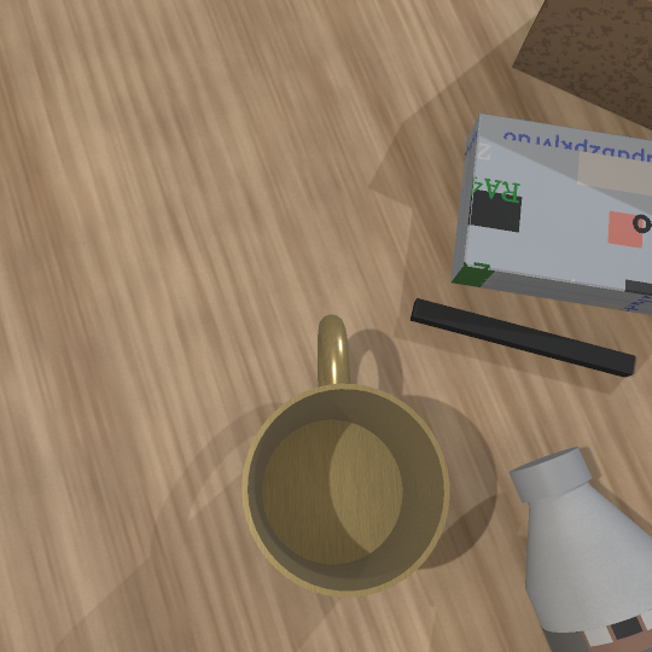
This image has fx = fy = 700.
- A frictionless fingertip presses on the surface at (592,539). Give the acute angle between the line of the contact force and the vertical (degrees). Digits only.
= 27
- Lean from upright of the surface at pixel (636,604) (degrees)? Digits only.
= 90
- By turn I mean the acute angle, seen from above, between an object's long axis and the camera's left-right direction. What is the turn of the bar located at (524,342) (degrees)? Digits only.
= 15
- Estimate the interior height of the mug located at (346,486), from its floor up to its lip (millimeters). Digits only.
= 70
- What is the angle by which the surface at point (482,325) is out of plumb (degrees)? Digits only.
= 90
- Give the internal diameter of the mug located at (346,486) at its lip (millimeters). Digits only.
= 68
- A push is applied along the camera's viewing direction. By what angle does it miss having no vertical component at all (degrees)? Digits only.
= 75
